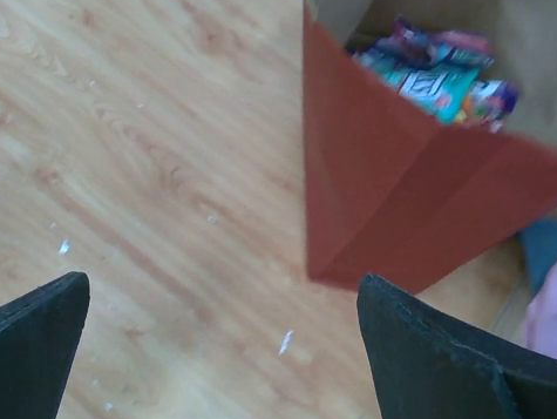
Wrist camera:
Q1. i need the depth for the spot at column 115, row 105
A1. I'd estimate 21.0 in.

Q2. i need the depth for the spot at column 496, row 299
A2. I'd estimate 21.8 in.

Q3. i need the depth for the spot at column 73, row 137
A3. I'd estimate 19.9 in.

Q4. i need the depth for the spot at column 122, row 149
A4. I'd estimate 20.3 in.

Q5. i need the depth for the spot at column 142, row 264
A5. I'd estimate 18.6 in.

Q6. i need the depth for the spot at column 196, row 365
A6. I'd estimate 17.7 in.

